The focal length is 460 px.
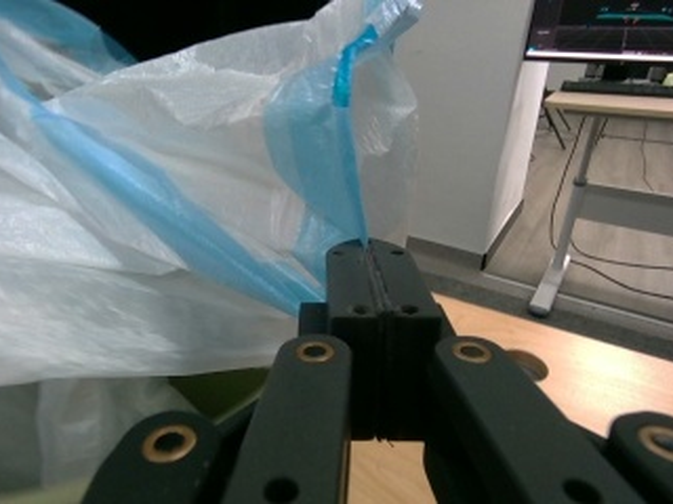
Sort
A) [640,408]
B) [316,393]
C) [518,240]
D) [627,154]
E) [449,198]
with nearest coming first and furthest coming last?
[316,393] → [640,408] → [449,198] → [518,240] → [627,154]

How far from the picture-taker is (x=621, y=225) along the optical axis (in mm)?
1673

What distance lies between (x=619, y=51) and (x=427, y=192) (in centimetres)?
78.3

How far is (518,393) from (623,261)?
2.273 meters

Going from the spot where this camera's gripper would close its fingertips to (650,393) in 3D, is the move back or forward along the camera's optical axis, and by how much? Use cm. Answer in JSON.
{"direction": "forward", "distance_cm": 31.7}

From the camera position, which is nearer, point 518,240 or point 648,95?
point 648,95

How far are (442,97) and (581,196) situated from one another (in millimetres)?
625

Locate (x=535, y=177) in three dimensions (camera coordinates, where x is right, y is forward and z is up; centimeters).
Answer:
(128.5, 298.5, 48.4)

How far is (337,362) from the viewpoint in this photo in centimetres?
6.7

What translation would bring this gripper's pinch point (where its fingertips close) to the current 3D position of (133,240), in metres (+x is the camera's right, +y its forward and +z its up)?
(-0.072, 0.035, 0.010)

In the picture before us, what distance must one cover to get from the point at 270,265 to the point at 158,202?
0.043 meters

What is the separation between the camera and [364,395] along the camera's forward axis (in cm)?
7.9

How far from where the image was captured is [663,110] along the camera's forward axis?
3.939ft

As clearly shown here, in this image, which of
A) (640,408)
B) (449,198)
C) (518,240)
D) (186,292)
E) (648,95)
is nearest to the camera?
(186,292)

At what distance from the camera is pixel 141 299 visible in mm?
149

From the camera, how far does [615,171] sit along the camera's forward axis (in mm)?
3103

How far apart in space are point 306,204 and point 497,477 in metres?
0.096

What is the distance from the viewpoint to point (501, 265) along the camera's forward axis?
6.284 ft

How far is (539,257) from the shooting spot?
6.550 ft

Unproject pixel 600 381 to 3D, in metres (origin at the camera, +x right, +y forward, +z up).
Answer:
(0.253, 0.443, -0.124)

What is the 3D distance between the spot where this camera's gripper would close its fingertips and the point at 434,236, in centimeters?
189.2

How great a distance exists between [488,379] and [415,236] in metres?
1.961

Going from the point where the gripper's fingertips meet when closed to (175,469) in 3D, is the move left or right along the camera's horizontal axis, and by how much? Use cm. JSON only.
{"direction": "left", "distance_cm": 2.4}

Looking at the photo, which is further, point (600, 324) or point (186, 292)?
point (600, 324)

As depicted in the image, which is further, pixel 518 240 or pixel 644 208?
pixel 518 240

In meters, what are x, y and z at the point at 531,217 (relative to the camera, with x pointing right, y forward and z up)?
(1.007, 2.390, 0.180)

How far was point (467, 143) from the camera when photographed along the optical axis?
1.744m
